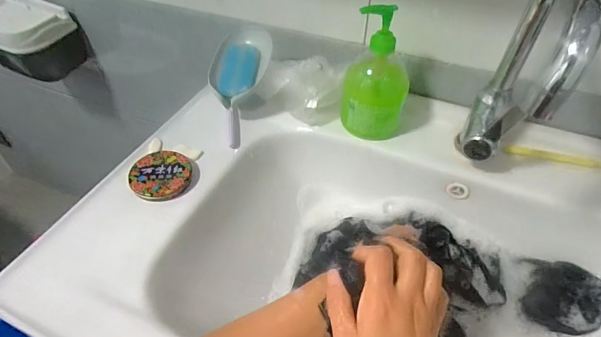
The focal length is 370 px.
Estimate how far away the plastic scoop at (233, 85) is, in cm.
51.8
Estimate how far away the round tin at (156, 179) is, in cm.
45.2
